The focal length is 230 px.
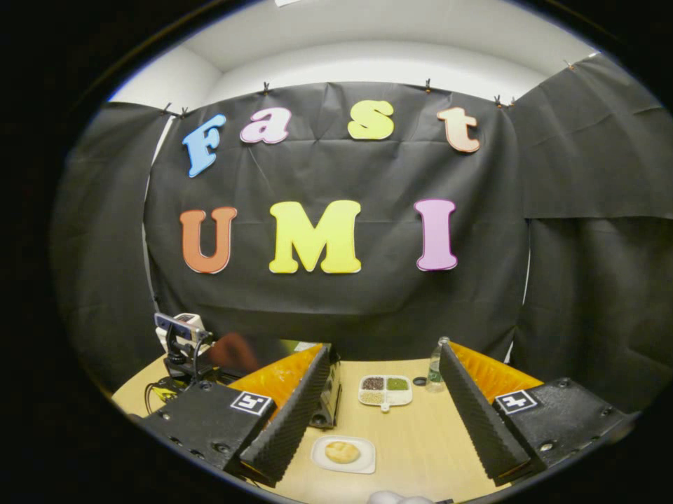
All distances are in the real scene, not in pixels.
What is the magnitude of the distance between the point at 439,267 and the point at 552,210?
540 mm

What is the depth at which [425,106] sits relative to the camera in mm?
780

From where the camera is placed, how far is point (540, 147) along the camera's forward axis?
0.533 metres

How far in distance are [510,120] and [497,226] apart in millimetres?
710

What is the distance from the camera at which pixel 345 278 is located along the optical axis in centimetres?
80.3

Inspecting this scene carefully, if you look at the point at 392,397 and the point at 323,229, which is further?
the point at 323,229

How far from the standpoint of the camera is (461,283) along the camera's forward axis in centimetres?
75.1

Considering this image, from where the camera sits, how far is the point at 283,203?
0.832 meters

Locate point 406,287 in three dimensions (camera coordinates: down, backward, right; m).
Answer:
(0.146, -0.771, 0.249)

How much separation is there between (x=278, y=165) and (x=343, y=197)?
31.4cm

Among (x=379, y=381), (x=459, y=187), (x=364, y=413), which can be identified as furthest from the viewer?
(x=459, y=187)

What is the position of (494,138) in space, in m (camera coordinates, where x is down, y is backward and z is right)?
(-0.622, -0.720, 0.696)

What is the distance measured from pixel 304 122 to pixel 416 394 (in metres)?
1.221

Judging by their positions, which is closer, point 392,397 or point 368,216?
point 392,397

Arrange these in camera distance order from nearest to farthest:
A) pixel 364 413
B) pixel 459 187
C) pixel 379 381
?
pixel 364 413 → pixel 379 381 → pixel 459 187

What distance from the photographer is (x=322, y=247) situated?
81.9 centimetres

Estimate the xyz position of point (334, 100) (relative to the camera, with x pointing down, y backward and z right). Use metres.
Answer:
(-0.787, -0.806, -0.059)

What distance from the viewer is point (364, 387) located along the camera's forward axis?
55.3 centimetres

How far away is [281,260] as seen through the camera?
2.736 ft

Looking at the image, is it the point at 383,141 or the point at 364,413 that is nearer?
the point at 364,413

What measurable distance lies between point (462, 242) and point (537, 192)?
43.8cm

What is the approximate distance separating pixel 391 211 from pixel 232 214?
621mm

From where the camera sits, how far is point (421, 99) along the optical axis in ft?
2.553
